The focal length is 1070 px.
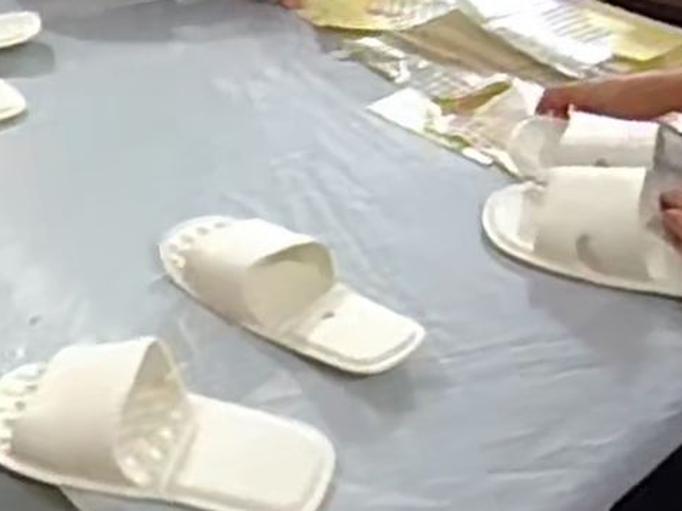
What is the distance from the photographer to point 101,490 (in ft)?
2.136

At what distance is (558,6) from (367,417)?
0.690 metres

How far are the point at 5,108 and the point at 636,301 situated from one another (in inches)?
23.14

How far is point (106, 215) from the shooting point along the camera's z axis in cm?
91.4

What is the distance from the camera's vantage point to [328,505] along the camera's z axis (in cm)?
66.3

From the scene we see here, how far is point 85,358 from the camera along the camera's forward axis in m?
0.684

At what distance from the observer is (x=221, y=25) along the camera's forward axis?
1.145 m

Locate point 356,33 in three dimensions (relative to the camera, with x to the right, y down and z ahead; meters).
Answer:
(0.017, -0.244, 1.165)

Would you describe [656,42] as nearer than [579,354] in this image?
No

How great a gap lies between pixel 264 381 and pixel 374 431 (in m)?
0.089

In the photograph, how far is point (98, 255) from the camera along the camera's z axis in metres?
0.853

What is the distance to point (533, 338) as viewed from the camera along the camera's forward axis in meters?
0.821

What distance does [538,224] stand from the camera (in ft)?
2.842

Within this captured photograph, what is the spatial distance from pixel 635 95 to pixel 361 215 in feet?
0.951

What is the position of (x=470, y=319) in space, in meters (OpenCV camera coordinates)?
(0.100, 0.049, 0.815)

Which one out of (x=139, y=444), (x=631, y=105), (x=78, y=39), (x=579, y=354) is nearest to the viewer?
(x=139, y=444)

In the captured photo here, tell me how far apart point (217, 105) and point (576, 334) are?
0.426m

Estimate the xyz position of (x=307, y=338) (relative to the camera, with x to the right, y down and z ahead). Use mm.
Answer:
(-23, 58, 756)

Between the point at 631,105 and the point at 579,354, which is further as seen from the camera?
the point at 631,105

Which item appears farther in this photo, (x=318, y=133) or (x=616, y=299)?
(x=318, y=133)

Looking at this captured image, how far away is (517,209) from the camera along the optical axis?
889 mm

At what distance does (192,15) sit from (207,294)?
47.3 cm

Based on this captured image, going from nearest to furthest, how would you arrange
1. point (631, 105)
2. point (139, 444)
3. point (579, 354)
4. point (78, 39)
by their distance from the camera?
point (139, 444)
point (579, 354)
point (631, 105)
point (78, 39)
